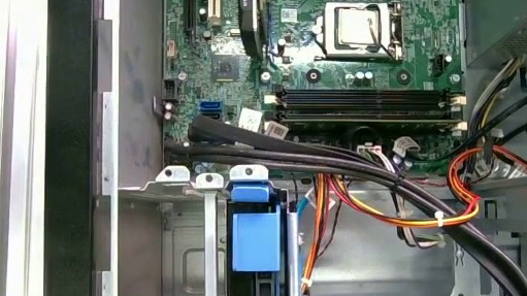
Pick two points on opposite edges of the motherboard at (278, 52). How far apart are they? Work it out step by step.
Physical size ≈ 24.5 cm
Endpoints: (163, 52), (460, 52)
Size in pixels = 460 - 163 = 297 px
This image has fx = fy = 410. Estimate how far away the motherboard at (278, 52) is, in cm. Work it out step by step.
Distance = focal length * physical size / size in pixels = 410 * 24.5 / 297 = 33.8 cm
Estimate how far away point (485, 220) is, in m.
0.309
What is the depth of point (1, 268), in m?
0.330
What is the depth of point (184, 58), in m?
0.328
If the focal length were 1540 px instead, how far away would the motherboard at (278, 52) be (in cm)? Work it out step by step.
Distance = focal length * physical size / size in pixels = 1540 * 24.5 / 297 = 127.0 cm
